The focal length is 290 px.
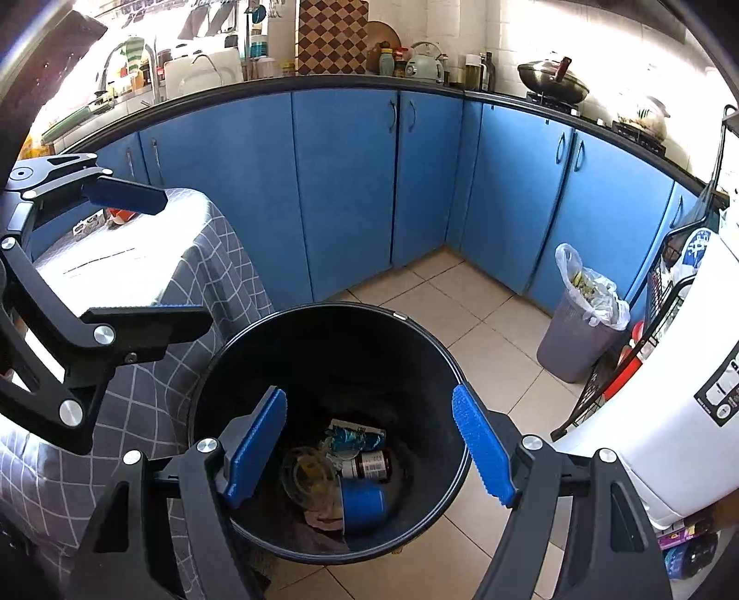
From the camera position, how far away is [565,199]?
73.5cm

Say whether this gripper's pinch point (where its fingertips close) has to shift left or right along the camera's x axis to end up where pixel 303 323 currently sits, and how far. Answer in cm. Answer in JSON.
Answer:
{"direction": "left", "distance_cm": 6.5}

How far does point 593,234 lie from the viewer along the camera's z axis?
703 mm

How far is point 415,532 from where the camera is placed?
5.07 inches

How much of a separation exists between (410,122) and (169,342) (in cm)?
96.2

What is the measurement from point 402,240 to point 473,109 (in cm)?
62.6

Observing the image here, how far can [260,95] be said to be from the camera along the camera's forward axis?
1.577 feet

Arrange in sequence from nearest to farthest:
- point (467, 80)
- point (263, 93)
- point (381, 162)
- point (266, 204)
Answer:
1. point (263, 93)
2. point (266, 204)
3. point (381, 162)
4. point (467, 80)

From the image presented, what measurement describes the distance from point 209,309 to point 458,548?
689 mm

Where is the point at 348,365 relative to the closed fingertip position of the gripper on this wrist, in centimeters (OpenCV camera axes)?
(-2.3, 2.3, 19.2)

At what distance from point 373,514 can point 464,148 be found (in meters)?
1.202

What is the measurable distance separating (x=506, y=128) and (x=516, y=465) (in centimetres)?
110.2

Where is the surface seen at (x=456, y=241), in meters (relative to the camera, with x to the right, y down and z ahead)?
(0.410, -0.339, 1.253)

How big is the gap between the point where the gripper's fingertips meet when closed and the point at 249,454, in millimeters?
68

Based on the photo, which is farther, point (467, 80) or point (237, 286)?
point (467, 80)

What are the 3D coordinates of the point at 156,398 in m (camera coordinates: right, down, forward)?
(-0.162, 0.065, 0.165)

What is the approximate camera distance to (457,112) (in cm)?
85.1

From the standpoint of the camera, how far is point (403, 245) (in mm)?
1122

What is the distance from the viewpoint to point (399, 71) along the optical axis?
102.9cm

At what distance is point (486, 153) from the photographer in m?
0.900

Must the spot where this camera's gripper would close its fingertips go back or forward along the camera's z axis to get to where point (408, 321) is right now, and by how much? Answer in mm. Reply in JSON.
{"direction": "forward", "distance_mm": 119}

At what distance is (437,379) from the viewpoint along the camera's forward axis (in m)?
0.241

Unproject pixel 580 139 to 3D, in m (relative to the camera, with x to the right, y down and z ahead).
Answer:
(0.671, -0.553, 0.578)

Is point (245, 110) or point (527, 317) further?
point (527, 317)

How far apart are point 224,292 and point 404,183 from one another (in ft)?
2.744

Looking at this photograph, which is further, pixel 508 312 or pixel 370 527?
pixel 508 312

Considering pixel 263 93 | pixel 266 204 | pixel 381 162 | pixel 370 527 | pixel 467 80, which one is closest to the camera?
pixel 370 527
